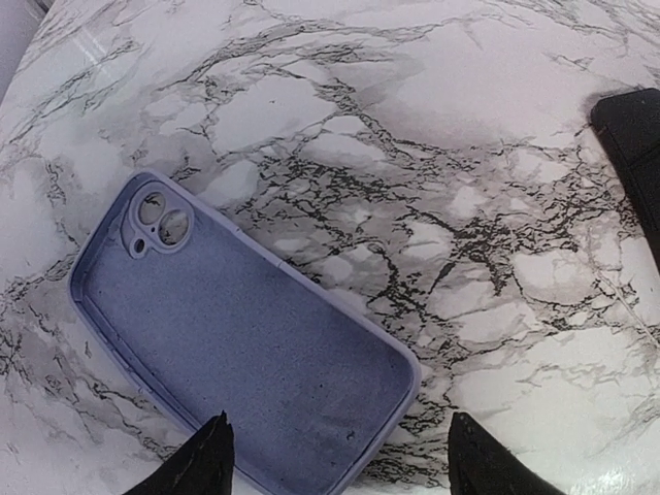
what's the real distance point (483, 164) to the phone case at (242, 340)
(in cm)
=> About 12.1 cm.
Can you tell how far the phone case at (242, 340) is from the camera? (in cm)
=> About 12.7 cm.
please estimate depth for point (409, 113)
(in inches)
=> About 5.7 in.
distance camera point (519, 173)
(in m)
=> About 0.133 m.
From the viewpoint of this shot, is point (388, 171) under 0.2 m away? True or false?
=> True.
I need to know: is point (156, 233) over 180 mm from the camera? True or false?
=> False.
